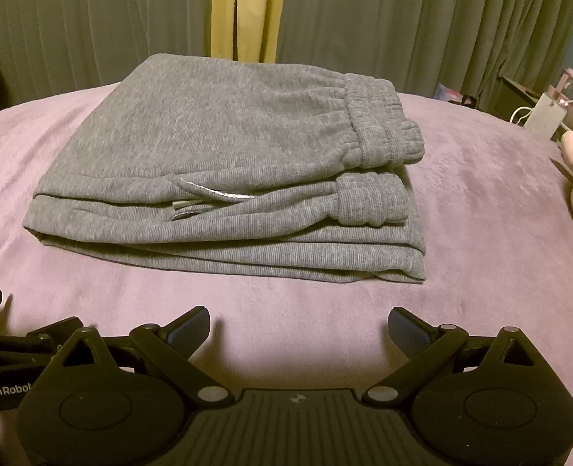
Query: Not the pixel distance, the real one: how far is the spot at (312, 356) from the ribbed cuff located at (372, 202)? Tell me briefly.
Result: Looks like 4.2 in.
Query: Does the blanket located at (487, 227) appear closer to the camera than the ribbed cuff located at (372, 202) in this picture?
Result: No.
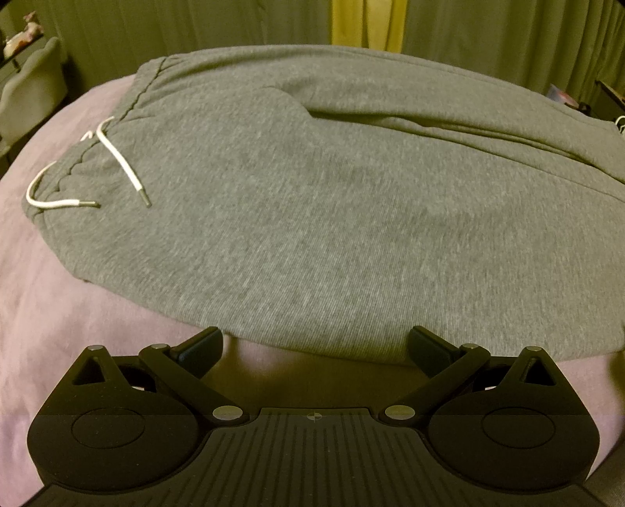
Query: Not the pixel distance, the real one: how far is the white drawstring located at (122, 162) from the spot at (203, 292)? Tell me briefly.
Result: Looks like 6.6 in.
Query: Does the spot at (528, 209) appear closer to the camera than the spot at (203, 292) in this picture?
Result: No.
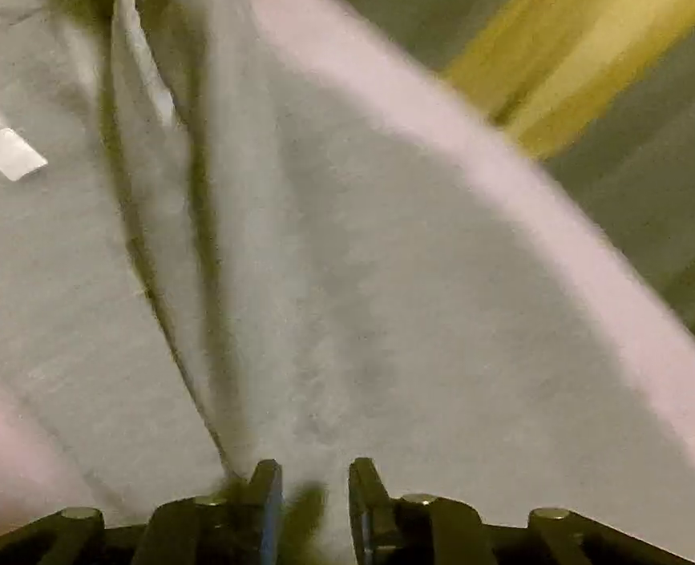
Query: Not the pixel distance, the real one: how far is the spot at (624, 166) from the spot at (474, 80)? Tell me briefly.
Result: Looks like 14.2 in.
Query: Does the spot at (15, 425) appear closer to the camera than the spot at (550, 130) in this picture?
Result: Yes.
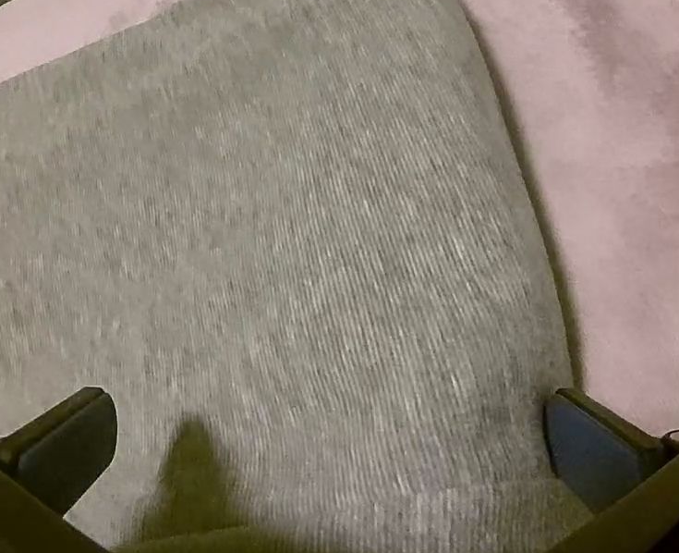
Query: Not the pixel distance, the real one: how far is the spot at (641, 145) from the spot at (510, 65)? Tell me briefly.
Result: Looks like 2.5 in.
Query: Does the spot at (641, 145) appear closer to the camera than the spot at (522, 12) in this picture?
Result: Yes.
